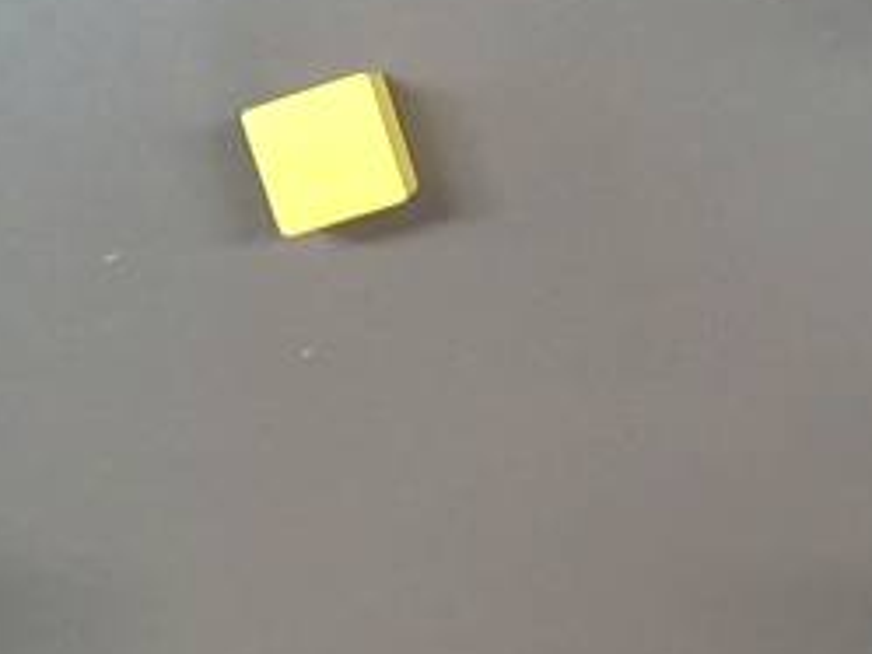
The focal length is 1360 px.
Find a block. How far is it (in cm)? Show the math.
Location: (330, 159)
Edges: (260, 178), (399, 131)
Span in pixels = sqrt((399 - 260)^2 + (178 - 131)^2) = 147 px
True span ≈ 5.5 cm
Distance from the camera = focal length * true span / span in pixels = 1360 * 5.5 / 147 = 50.9 cm
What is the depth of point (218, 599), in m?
0.592
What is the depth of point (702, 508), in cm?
57.0
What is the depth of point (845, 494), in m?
0.565
